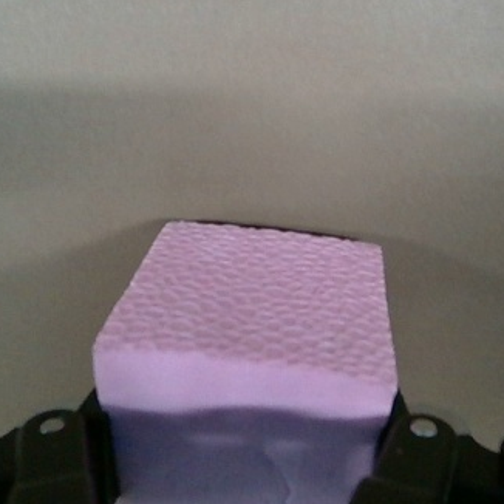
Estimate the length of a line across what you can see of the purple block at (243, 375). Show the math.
True size ~ 5.7 cm
Edges: (96, 375), (395, 375)
Size in pixels = 395 - 96 = 299 px
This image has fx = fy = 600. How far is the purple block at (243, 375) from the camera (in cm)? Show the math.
Depth = focal length * true size / size in pixels = 600 * 5.7 / 299 = 11.4 cm
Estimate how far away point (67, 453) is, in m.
0.104
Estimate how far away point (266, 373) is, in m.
0.110
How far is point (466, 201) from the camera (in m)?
0.176
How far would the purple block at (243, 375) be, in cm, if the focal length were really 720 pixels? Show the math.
Depth = focal length * true size / size in pixels = 720 * 5.7 / 299 = 13.7 cm
